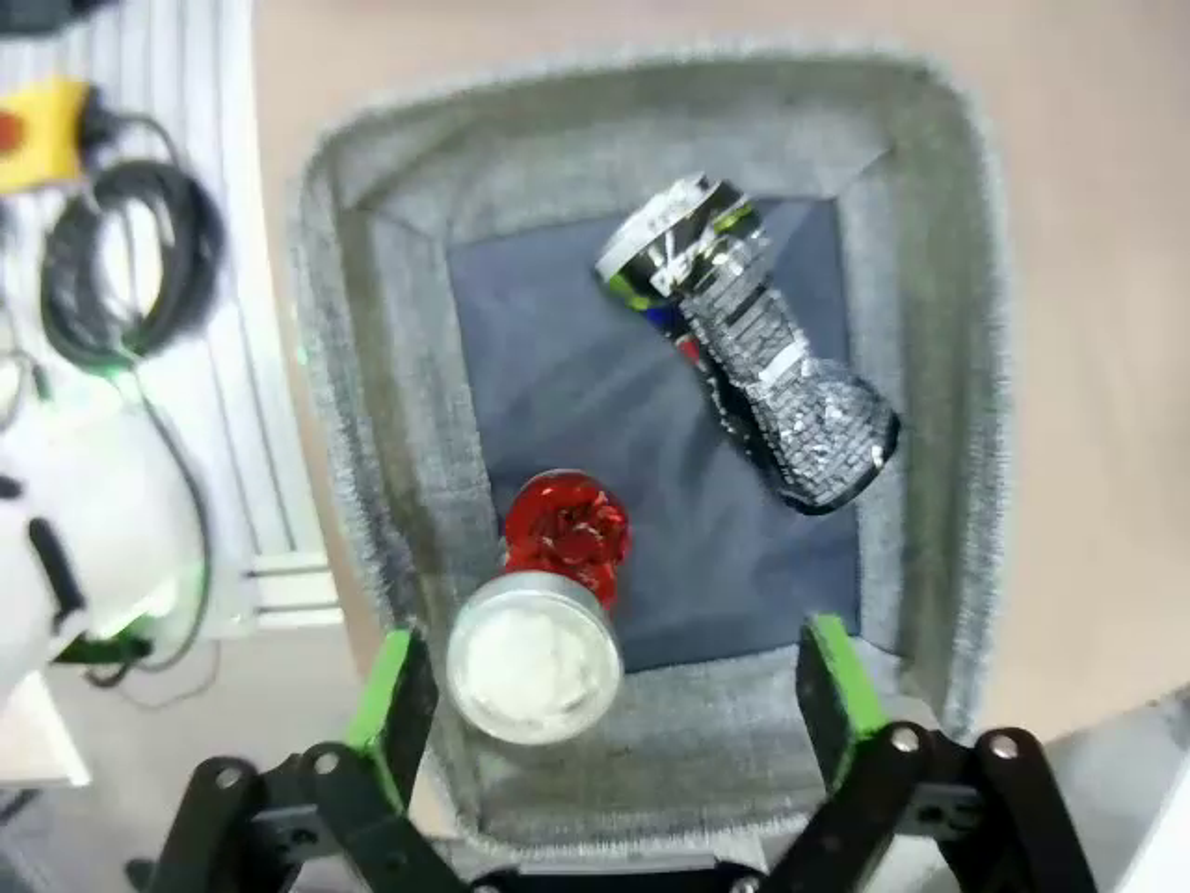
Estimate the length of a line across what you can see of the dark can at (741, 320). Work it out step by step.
True span: about 13.5 cm
Edges: (645, 205), (873, 477)
Apparent span = sqrt((873 - 645)^2 + (477 - 205)^2) = 355 px
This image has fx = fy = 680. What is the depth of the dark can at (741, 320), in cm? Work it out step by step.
Distance from the camera = focal length * true span / apparent span = 680 * 13.5 / 355 = 25.9 cm
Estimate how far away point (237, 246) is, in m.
0.389
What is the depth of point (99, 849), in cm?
148.0
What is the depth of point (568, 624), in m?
0.170
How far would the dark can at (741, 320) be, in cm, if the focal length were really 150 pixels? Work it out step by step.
Distance from the camera = focal length * true span / apparent span = 150 * 13.5 / 355 = 5.7 cm
